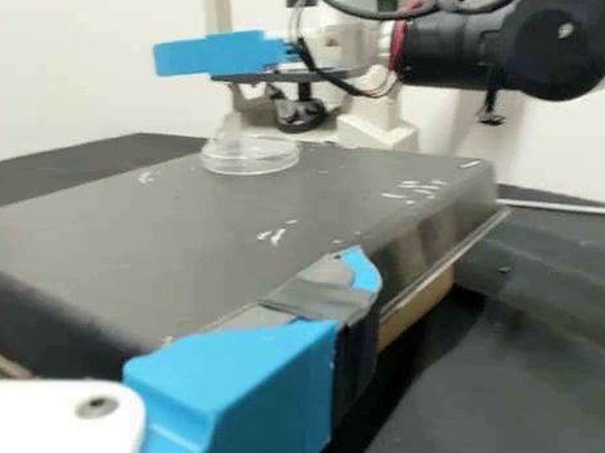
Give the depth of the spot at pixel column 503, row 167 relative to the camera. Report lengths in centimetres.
Depth: 77.3cm.

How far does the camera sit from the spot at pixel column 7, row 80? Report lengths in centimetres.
Somewhere near 107.9cm.

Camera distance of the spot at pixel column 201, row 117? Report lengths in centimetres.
Close to 113.0cm.

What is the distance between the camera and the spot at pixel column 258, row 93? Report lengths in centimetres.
Its depth is about 81.2cm.

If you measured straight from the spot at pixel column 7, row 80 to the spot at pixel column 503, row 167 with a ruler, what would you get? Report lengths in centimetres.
roughly 89.9cm

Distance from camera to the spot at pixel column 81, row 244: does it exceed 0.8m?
No.

